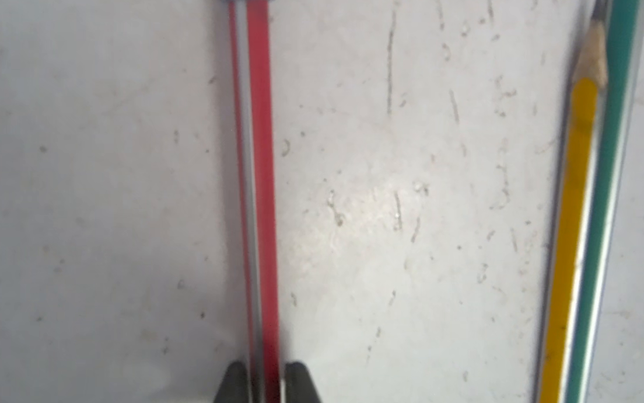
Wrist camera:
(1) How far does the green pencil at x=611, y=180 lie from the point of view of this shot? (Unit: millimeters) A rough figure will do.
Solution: ~111 millimeters
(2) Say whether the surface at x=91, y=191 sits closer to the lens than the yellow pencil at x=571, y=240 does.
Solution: yes
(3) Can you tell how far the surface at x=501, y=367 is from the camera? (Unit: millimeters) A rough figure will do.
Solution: ~131 millimeters
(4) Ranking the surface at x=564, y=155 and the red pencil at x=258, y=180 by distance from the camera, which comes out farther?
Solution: the surface at x=564, y=155
